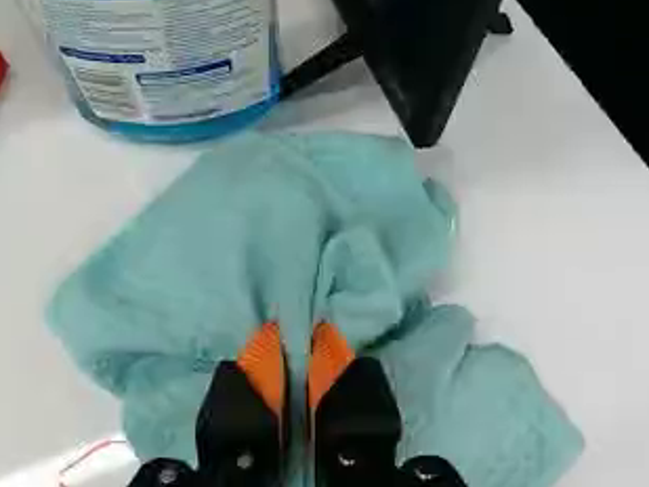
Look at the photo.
Roughly how far is pixel (507, 11) from pixel (19, 234) in the actual scene?
=> Around 319 millimetres.
Is pixel (19, 234) further away from the camera than pixel (261, 198)? Answer yes or no.
=> Yes
Estimate how far pixel (238, 336) lies from pixel (265, 72) in the physical scene.
=> roughly 136 millimetres
distance from camera to pixel (498, 248)?
=> Around 263 millimetres.
Along the viewing direction, how far away is pixel (238, 336)?
=> Close to 190 millimetres.
Of the two, pixel (265, 30) and pixel (507, 11), which is closest to the camera?
=> Pixel (265, 30) is nearer.
How far into the scene is pixel (265, 72), counting from the camera?
=> I'd estimate 251 millimetres.
Can you measure pixel (498, 248) to pixel (261, 198)?
=> Straight line: 127 millimetres.
